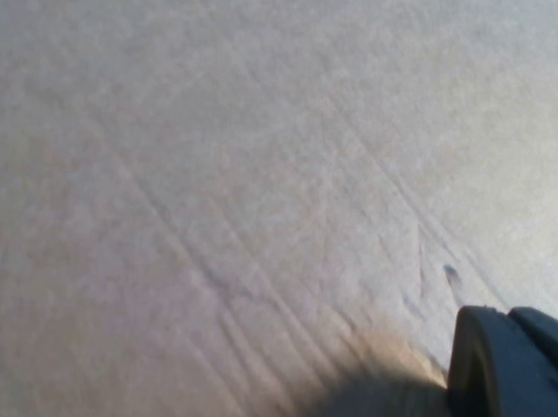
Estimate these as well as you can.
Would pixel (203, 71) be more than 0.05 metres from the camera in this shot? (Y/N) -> Y.
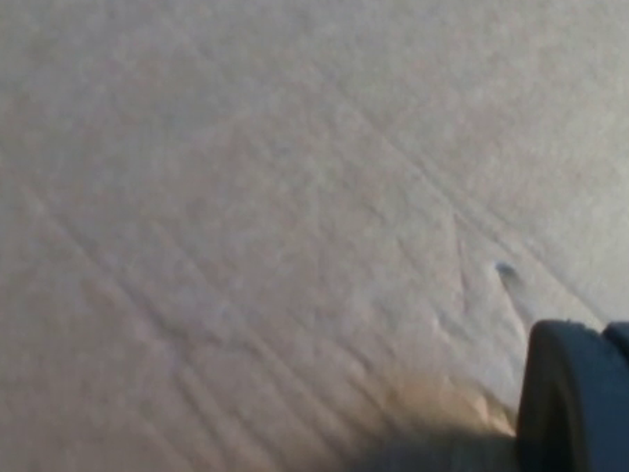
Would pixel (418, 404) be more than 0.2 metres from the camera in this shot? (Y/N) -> N.
